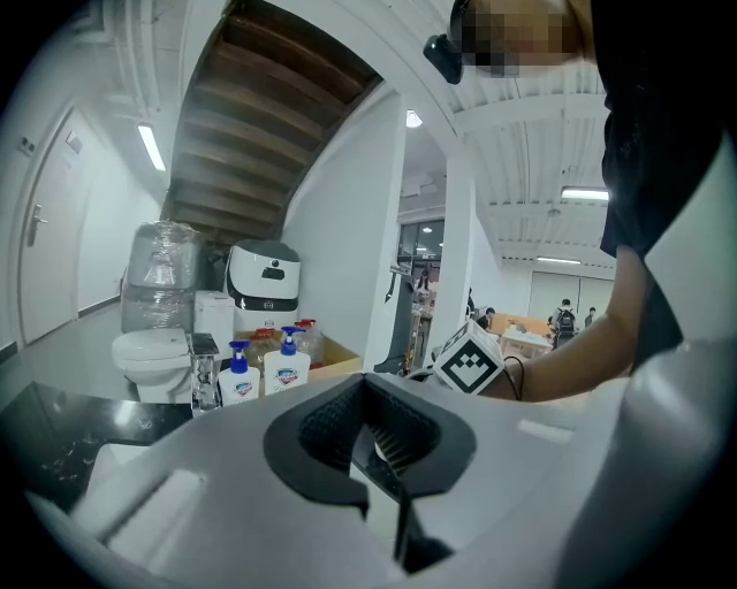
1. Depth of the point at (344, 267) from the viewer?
111.1 centimeters
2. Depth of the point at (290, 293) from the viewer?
128.9 centimeters
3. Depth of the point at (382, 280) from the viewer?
93.7 centimeters
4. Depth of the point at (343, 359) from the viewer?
102.5 centimeters
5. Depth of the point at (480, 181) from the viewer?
200.5 centimeters
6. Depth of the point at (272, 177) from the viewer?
140.6 centimeters
